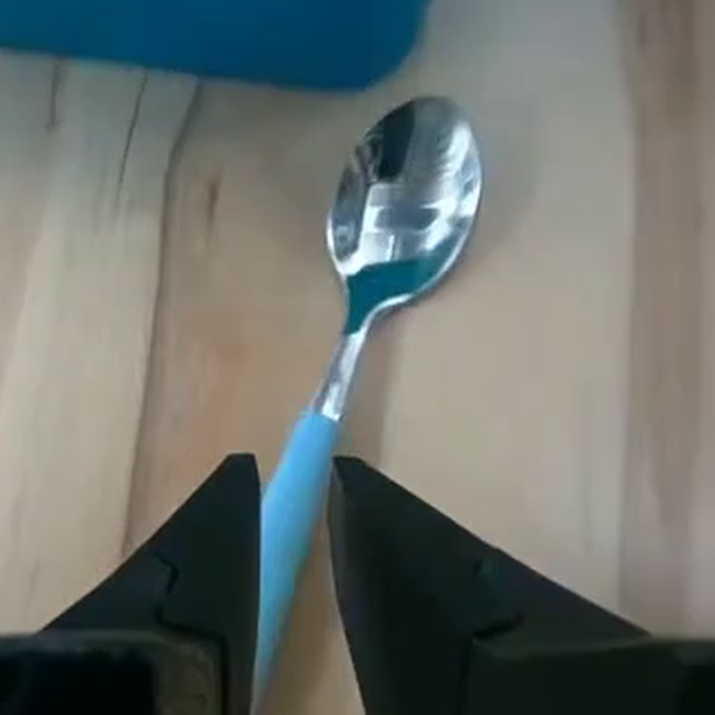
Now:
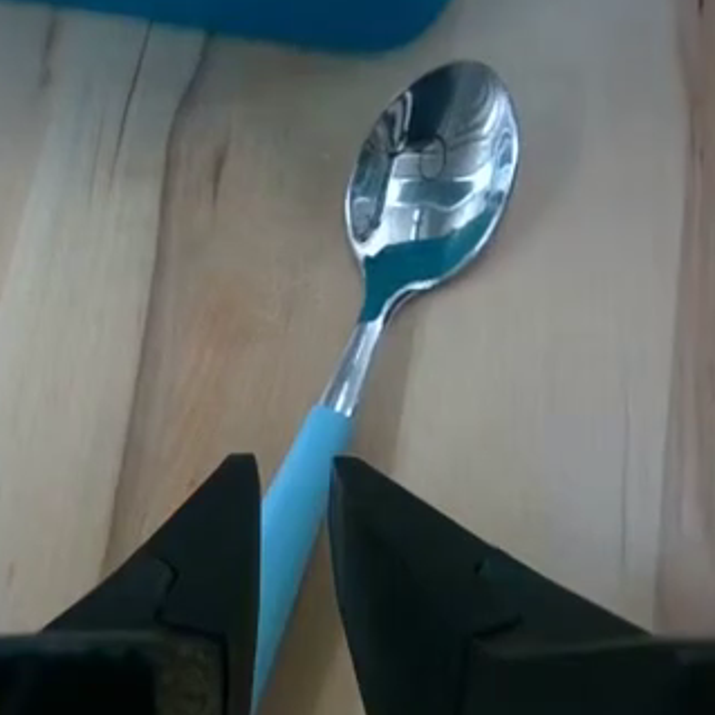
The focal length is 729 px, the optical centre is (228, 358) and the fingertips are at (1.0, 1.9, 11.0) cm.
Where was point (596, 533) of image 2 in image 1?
[564, 528]
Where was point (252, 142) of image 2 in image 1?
[241, 175]
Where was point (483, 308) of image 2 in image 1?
[456, 320]
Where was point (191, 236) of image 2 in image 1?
[190, 262]
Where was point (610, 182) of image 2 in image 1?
[568, 205]
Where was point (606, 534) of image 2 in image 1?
[573, 529]
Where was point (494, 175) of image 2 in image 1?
[459, 202]
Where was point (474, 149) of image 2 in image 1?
[440, 179]
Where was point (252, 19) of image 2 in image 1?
[238, 63]
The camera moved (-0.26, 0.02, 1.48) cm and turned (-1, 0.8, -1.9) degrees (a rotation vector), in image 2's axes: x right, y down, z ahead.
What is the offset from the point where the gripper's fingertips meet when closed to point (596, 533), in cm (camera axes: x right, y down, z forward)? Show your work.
Match in image 1: (564, 528)
Lens distortion: small
Corrected for the turn = (564, 528) rotated by (1, -0.8, 1.9) degrees = (545, 524)
Shift in x = 545 - 596 = -51 px
Pixels from centre = 545 - 228 = 317 px
Depth = (focal length * move right - pixels from centre * move ahead) / shift = (729 * (-0.26) - 317 * 1.48) / (-51) = (-189.54 - 469.16) / (-51) = -658.7 / (-51) = 12.9 cm
Right of the camera = (x - centre x) * depth / focal length = (596 - 228) * 12.9 / 729 = 6.5 cm
Down from the camera = (y - centre y) * depth / focal length = (533 - 358) * 12.9 / 729 = 3.1 cm
From the fingertips = (right, down, depth) - fingertips = (6.5, 3.1, 12.9) - (1.0, 1.9, 11.0) = (5.5, 1.2, 1.9) cm
Between the fingers? no
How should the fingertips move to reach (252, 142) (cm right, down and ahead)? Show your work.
Match in image 1: (241, 175)
Lens distortion: small
Corrected for the turn = (241, 175) rotated by (1, -0.8, 1.9) degrees = (237, 162)
Shift in y = 162 - 142 = 20 px
Pixels from centre = 162 - 358 = -196 px
Depth = (focal length * move down - pixels from centre * move ahead) / shift = (729 * 0.02 - (-196) * 1.48) / 20 = (14.58 - (-290.08)) / 20 = 304.66 / 20 = 15.2 cm
Right of the camera = (x - centre x) * depth / focal length = (252 - 228) * 15.2 / 729 = 0.5 cm
Down from the camera = (y - centre y) * depth / focal length = (142 - 358) * 15.2 / 729 = -4.5 cm
From the fingertips = (right, down, depth) - fingertips = (0.5, -4.5, 15.2) - (1.0, 1.9, 11.0) = (-0.5, -6.4, 4.2) cm
Between the fingers? no
